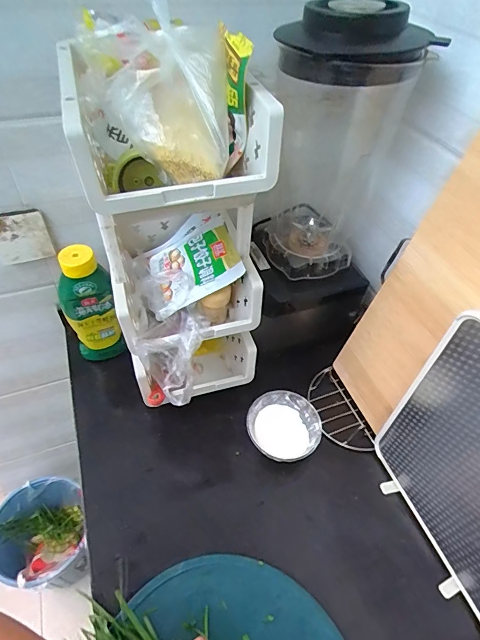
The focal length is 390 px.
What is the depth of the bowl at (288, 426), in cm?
67.2
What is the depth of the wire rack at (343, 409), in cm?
71.9
